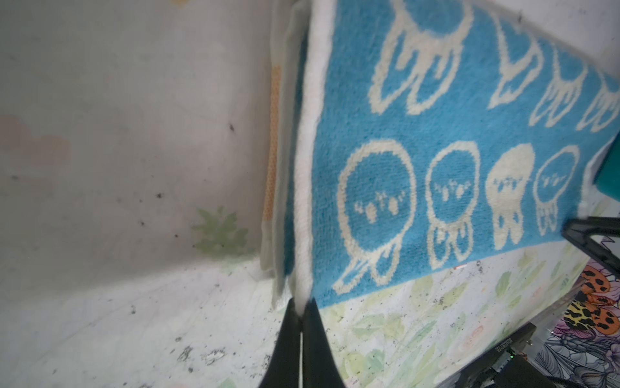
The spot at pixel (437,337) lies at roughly 24 centimeters from the camera.
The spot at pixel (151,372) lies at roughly 11 centimeters from the camera.
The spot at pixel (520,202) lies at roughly 14 centimeters from the camera.
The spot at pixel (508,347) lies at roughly 37 centimeters from the camera.
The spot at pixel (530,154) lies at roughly 13 centimeters from the camera.
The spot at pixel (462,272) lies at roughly 21 centimeters from the camera.
